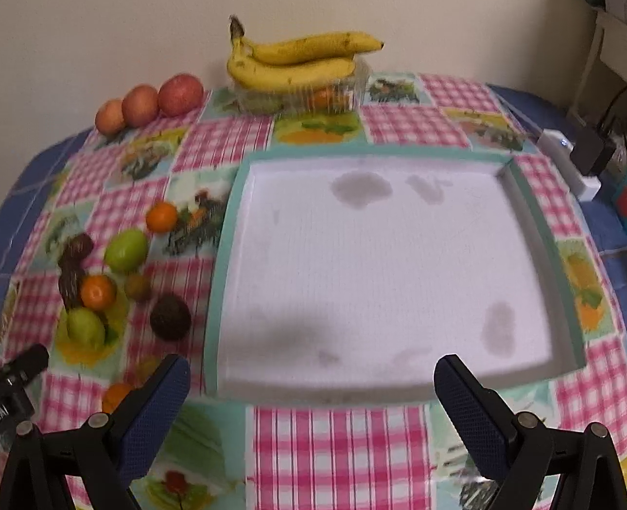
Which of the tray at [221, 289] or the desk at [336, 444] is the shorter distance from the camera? desk
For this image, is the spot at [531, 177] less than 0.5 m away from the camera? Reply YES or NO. YES.
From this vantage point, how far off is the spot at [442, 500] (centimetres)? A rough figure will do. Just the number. 14
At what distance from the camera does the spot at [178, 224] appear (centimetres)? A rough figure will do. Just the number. 29
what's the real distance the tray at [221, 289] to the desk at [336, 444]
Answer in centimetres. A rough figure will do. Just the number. 14
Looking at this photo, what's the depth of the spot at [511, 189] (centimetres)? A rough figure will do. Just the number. 27
